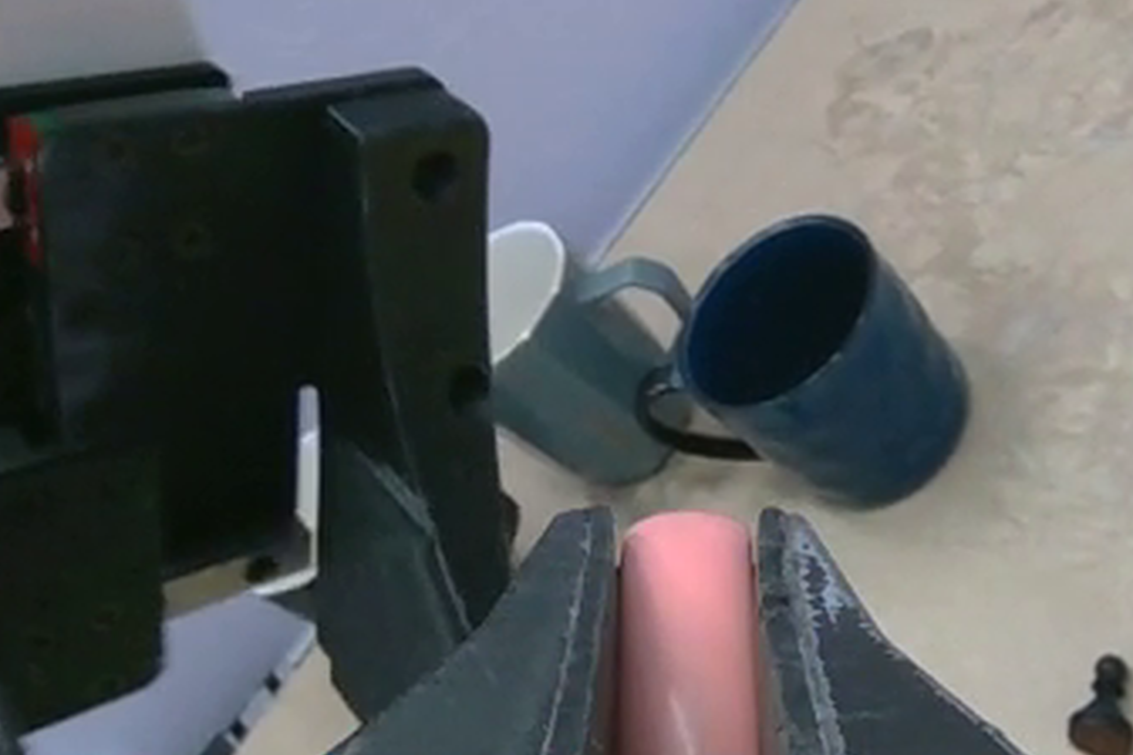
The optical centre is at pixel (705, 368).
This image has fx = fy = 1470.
**Determine the 3D coordinates of the black-handled mug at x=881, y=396 in the camera frame, defined as x right, y down, z forward, and express them in mm.**
(65, 10, 539)

**position of the black pawn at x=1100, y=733 wrt camera, x right, y down, z forward, units mm?**
(125, 115, 462)

